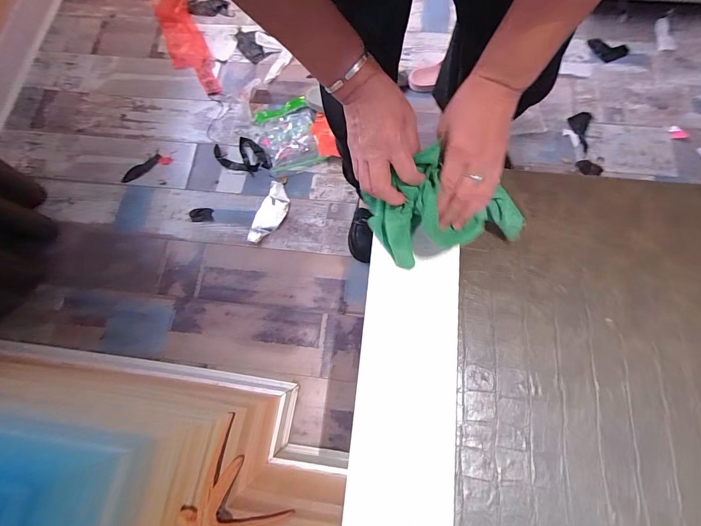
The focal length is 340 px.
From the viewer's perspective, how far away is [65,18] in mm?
1171

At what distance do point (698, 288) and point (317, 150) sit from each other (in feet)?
2.99

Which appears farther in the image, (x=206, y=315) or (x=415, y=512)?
(x=206, y=315)

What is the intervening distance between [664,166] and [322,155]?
1001mm

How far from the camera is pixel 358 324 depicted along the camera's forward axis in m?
0.88

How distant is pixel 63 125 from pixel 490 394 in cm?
134.1

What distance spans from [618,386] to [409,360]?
239 mm

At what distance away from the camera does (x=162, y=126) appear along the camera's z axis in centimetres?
109.8

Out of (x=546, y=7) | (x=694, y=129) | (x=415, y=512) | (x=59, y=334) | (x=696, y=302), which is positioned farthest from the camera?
(x=694, y=129)

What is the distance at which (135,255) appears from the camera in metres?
0.96

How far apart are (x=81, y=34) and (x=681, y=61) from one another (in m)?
1.98

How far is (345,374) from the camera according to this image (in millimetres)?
861

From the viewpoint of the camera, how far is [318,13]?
335 mm

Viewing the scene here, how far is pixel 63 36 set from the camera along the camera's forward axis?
113.3cm

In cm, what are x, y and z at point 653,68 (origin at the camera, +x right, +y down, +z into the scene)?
(97.8, -62.9, 110.3)

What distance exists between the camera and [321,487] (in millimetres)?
673

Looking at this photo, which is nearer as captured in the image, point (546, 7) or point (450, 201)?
point (546, 7)

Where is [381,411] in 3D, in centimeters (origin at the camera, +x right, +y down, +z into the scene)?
(3.8, 17.8, 40.9)

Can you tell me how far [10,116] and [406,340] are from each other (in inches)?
51.79

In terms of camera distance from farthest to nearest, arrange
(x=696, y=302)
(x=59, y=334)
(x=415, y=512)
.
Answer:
(x=59, y=334) → (x=696, y=302) → (x=415, y=512)

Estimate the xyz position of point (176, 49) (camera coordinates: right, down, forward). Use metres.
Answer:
(-0.596, -0.728, 1.167)

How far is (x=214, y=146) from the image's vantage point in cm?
106.6

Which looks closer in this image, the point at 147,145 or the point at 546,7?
the point at 546,7
